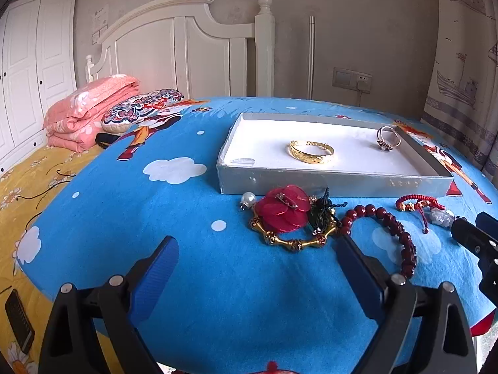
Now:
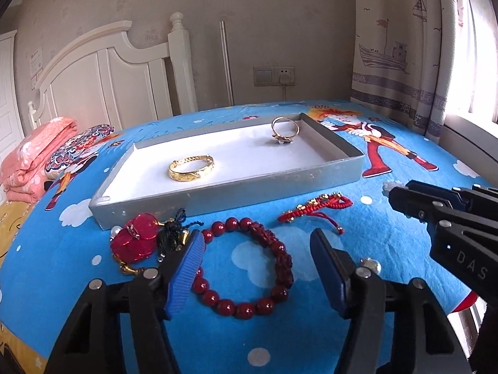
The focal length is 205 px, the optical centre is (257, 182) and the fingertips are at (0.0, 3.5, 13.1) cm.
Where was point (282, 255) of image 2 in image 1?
[410, 243]
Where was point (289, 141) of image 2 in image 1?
[390, 149]
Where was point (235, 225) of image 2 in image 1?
[373, 212]
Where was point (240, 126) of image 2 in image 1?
[346, 124]
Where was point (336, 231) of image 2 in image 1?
[424, 231]
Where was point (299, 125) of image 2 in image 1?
[399, 137]
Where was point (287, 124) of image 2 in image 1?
[391, 133]
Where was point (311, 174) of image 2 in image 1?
[414, 182]
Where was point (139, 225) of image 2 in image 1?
[291, 196]
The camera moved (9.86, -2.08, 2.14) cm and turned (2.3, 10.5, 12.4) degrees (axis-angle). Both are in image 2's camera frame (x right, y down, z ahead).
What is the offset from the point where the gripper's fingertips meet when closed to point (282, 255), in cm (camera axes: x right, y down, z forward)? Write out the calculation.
In image 1: (410, 243)
Lens distortion: too large to triangulate
Depth ≈ 13.5 cm
Right of the camera ≈ 1.8 cm
Down from the camera ≈ 5.1 cm
Offset = (right, down, depth) − fingertips = (1.8, 5.1, 13.5) − (0.0, 3.5, 13.1) = (1.8, 1.6, 0.4) cm
Would the fingertips close on that exact spot? maybe
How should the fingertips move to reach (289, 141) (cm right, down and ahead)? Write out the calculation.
In image 1: (390, 149)
Lens distortion: too large to triangulate
Depth ≈ 29.3 cm
Right of the camera ≈ 4.7 cm
Down from the camera ≈ -6.0 cm
Offset = (right, down, depth) − fingertips = (4.7, -6.0, 29.3) − (0.0, 3.5, 13.1) = (4.7, -9.5, 16.2) cm
Would the fingertips close on that exact spot? no
